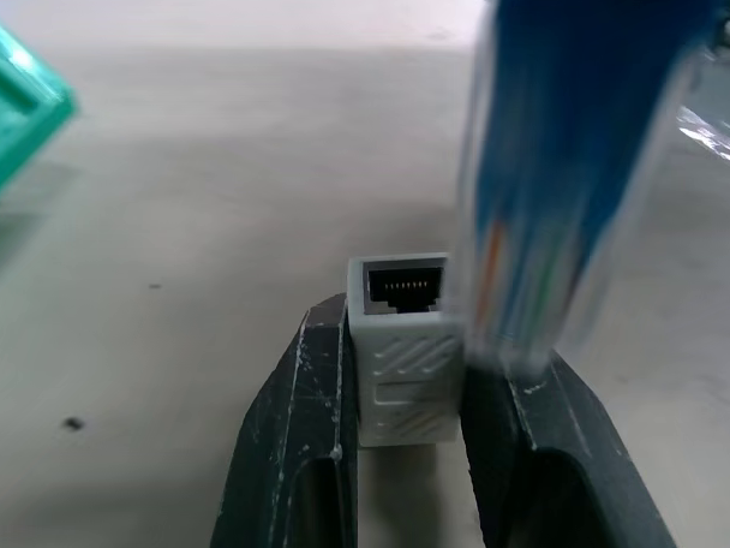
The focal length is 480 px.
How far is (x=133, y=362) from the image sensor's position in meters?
0.098

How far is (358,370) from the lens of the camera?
0.079 m

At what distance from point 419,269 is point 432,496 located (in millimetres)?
39

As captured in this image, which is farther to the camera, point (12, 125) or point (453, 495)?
point (12, 125)

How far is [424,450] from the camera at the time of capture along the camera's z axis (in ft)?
0.290

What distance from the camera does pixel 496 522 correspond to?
67 millimetres

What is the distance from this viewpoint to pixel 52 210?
0.438ft

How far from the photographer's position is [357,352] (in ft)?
0.253

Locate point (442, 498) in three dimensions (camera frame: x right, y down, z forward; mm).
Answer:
(13, 38, 80)

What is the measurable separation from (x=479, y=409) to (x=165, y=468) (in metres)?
0.055

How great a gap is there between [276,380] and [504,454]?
0.034 meters

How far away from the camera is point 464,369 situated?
7.9cm

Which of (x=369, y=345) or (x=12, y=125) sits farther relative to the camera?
(x=12, y=125)

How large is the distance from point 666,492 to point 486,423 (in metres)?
0.038

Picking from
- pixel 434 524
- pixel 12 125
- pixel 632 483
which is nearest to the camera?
pixel 632 483

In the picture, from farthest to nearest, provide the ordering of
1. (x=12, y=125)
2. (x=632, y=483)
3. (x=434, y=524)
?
(x=12, y=125) → (x=434, y=524) → (x=632, y=483)

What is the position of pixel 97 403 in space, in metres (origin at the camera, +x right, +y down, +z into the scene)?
(-0.052, 0.025, 0.091)

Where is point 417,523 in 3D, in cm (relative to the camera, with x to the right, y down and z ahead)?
(0.9, 4.1, 7.8)

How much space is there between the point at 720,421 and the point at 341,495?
8.0 centimetres

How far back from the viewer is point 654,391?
9.6 centimetres

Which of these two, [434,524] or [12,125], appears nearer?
[434,524]

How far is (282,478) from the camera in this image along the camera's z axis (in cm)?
5.7

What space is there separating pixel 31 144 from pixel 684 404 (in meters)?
0.162
